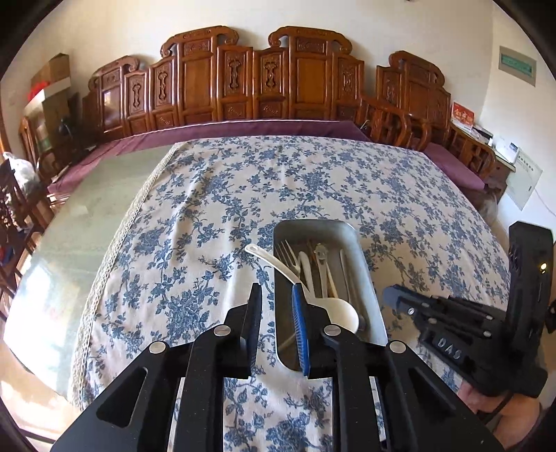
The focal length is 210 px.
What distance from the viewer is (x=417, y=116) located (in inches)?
29.00

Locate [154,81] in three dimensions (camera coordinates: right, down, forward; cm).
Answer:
(-80.7, -101.6, 95.2)

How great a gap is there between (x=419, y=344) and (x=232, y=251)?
32.1cm

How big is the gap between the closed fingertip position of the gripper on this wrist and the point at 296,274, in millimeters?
174

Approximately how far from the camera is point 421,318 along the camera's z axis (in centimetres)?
12.7

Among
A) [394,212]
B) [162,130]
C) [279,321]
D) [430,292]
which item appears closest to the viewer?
[279,321]

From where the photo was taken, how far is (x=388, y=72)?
0.960 meters

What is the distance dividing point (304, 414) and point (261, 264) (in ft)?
0.724

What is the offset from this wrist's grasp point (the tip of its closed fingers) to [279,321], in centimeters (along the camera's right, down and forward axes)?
(0.3, 6.8, 11.6)

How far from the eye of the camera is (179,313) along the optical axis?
0.259 metres

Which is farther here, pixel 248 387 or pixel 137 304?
pixel 137 304

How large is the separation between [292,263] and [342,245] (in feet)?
0.289

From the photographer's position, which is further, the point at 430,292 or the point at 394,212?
the point at 394,212

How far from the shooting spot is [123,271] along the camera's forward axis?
0.292m

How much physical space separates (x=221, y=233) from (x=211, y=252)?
43 millimetres

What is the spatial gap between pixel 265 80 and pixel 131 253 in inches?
47.71

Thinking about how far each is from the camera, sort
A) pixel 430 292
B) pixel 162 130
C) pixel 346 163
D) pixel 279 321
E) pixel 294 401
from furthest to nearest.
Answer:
pixel 162 130
pixel 346 163
pixel 430 292
pixel 279 321
pixel 294 401

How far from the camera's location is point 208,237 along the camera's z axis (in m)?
0.354

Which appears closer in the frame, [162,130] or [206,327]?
[206,327]

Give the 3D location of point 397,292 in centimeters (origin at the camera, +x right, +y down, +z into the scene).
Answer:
(10.9, 5.1, 16.9)

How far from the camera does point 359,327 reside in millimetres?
237

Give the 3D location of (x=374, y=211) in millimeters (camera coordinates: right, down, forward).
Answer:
(203, -52, 415)

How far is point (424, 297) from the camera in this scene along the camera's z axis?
15.6 centimetres

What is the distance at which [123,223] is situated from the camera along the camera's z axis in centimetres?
37.2

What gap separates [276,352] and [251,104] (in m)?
1.299

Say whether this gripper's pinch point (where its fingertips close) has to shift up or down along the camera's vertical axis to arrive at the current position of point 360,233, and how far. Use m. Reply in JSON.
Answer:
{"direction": "up", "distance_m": 0.041}

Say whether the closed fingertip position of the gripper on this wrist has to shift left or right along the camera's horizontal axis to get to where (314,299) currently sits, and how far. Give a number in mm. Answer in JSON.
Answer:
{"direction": "right", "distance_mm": 46}
